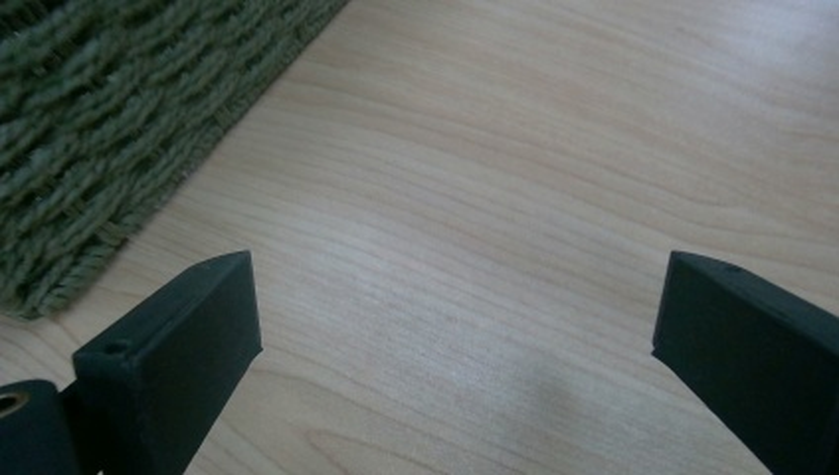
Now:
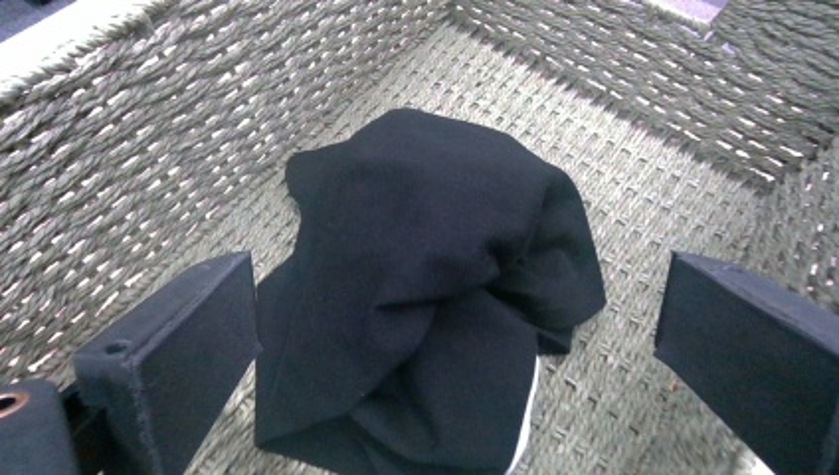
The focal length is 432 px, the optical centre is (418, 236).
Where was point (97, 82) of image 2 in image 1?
out of view
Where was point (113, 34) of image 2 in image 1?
out of view
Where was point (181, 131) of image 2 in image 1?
out of view
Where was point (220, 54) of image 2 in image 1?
out of view
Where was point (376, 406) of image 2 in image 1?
out of view
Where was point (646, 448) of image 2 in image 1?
out of view
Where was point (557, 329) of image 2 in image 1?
out of view
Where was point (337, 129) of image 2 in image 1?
out of view
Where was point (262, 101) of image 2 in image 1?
out of view
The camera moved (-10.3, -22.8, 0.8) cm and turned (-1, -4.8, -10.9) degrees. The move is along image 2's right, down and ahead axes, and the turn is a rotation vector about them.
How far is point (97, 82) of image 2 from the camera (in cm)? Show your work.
Match in image 1: out of view, so can't triangulate
Depth by eye ≈ 15.3 cm
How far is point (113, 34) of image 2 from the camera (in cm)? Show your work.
Match in image 1: out of view, so can't triangulate
Depth by eye ≈ 14.9 cm
